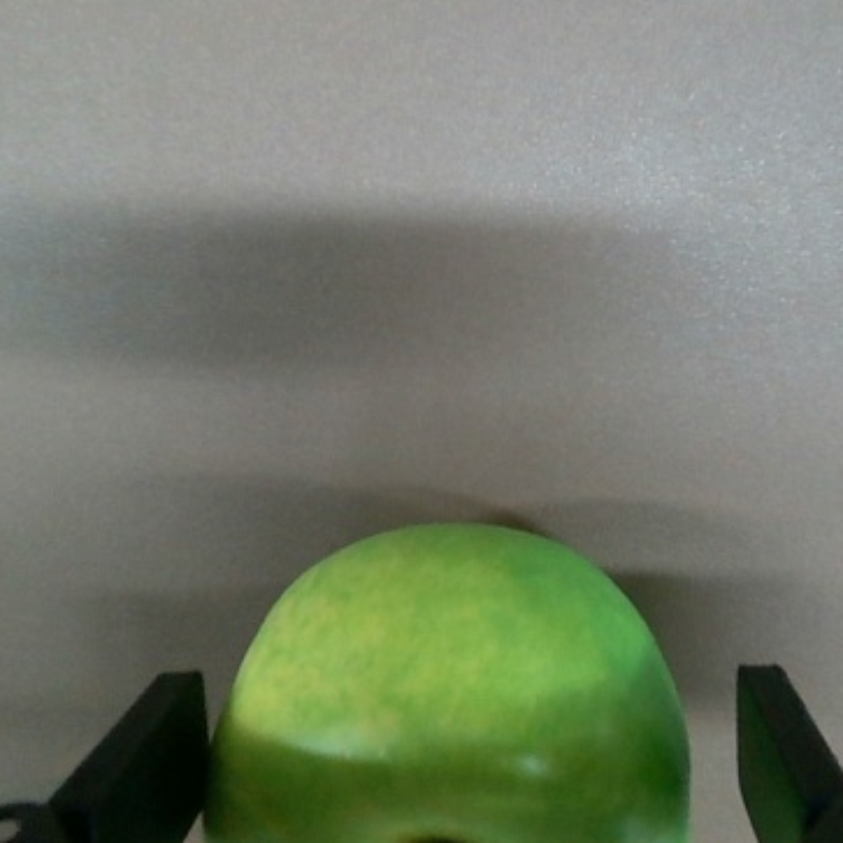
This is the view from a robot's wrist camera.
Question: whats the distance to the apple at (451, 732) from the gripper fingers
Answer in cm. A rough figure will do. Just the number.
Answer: 4

